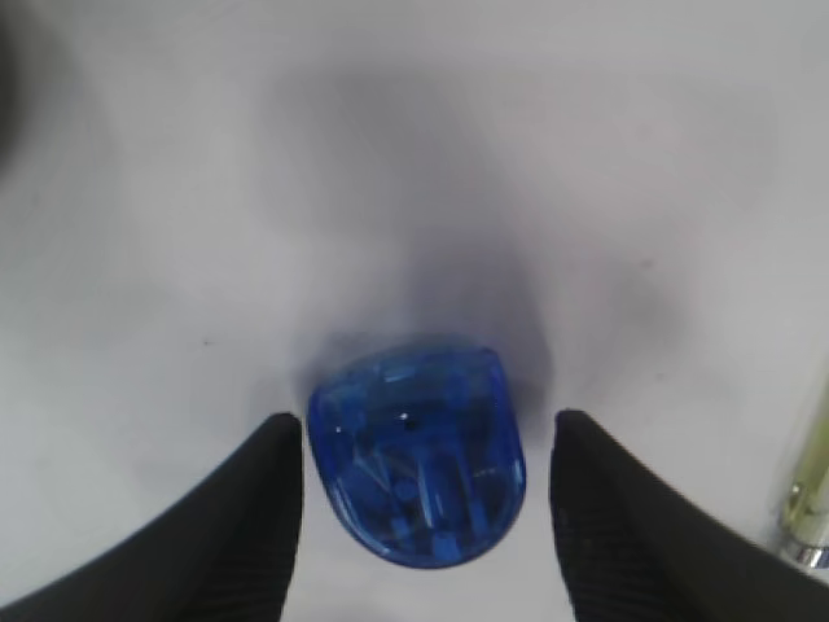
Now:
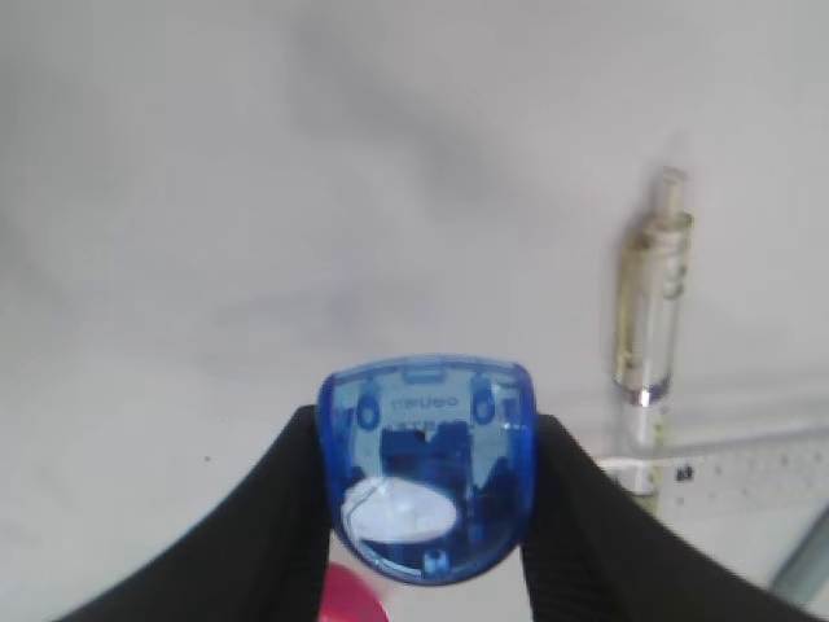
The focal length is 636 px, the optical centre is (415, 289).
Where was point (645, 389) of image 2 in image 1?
[820, 548]
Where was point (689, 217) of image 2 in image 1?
out of view
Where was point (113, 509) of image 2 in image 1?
[110, 527]
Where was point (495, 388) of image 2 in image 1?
moved
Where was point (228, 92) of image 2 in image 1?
[448, 36]
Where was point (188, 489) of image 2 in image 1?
hidden
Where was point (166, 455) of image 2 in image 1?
[200, 476]
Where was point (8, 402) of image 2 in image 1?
[26, 360]
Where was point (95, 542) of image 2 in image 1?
[73, 562]
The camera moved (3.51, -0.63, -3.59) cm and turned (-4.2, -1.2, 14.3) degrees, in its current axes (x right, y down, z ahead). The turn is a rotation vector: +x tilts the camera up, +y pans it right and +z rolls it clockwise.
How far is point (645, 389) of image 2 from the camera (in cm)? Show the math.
Match in image 1: (820, 548)
Lens distortion: small
Corrected for the turn = (820, 548) rotated by (4.2, 1.2, -14.3) degrees = (876, 391)
Shift in x = 876 - 645 = 231 px
Pixels from centre = 876 - 415 = 461 px
Depth = (focal length * move right - pixels from centre * move ahead) / shift = (636 * 3.51 - 461 * (-3.59)) / 231 = (2232.36 - (-1654.99)) / 231 = 3887.35 / 231 = 16.8 cm
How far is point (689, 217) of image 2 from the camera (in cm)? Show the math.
Match in image 1: out of view, so can't triangulate
Depth by eye ≈ 15.2 cm
